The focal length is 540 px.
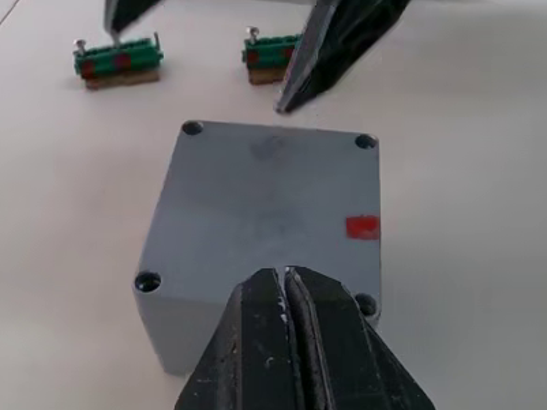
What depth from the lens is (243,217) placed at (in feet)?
0.58

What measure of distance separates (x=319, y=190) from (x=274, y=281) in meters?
0.10

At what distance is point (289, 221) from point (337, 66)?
5.2cm

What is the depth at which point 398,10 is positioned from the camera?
14.7 cm

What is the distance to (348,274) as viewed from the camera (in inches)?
6.25

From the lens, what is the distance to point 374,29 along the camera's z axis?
146 mm

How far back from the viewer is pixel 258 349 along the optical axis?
0.07 metres

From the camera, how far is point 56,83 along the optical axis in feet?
1.03

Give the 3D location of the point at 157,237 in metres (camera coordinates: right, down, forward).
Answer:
(-0.037, 0.011, 0.170)

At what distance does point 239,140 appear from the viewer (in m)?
0.20

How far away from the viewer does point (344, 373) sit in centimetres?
6.4

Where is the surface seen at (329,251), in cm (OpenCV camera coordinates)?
(1.7, 1.4, 16.7)

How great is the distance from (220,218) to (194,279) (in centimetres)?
2.5

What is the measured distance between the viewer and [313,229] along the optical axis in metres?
0.17

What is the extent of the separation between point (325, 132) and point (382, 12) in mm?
65

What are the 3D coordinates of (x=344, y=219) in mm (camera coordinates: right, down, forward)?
(22, 5, 175)
